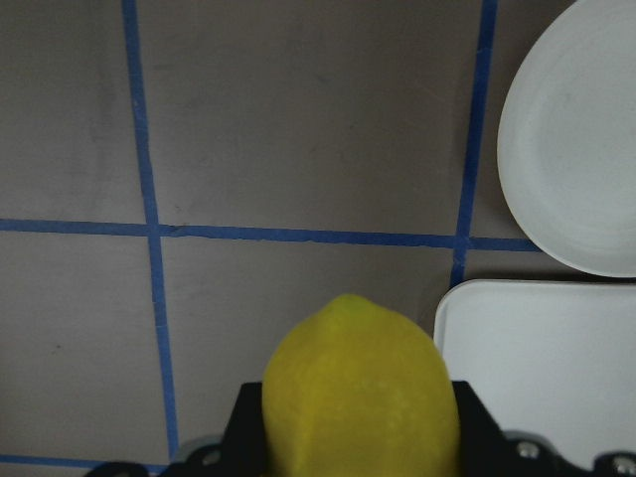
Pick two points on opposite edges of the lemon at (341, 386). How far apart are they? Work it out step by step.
Actual size ≈ 5.6 cm
Endpoints: (263, 386), (451, 386)
Apparent size = 451 - 263 = 188 px
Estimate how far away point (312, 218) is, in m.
0.347
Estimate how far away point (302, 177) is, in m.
0.337
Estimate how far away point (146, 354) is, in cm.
39.3
